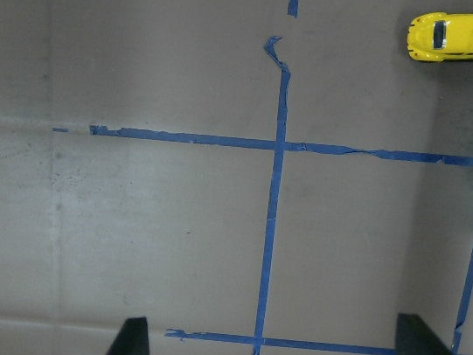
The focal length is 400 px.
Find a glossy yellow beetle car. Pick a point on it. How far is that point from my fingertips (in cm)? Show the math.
Where the fingertips would meet: pixel (270, 327), depth ≈ 16.0 cm
Glossy yellow beetle car: pixel (441, 36), depth ≈ 39.2 cm
Forward = object depth - fingertip depth = 39.2 - 16.0 = 23.2 cm
Right of the fingertips ≈ 18.2 cm
Down from the fingertips ≈ -19.6 cm
Straight-line distance = sqrt(forward^2 + right^2 + down^2) = sqrt(23.2^2 + 18.2^2 + (-19.6)^2) = 35.4 cm
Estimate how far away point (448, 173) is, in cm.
44.8
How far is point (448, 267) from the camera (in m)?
0.471
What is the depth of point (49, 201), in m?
0.466
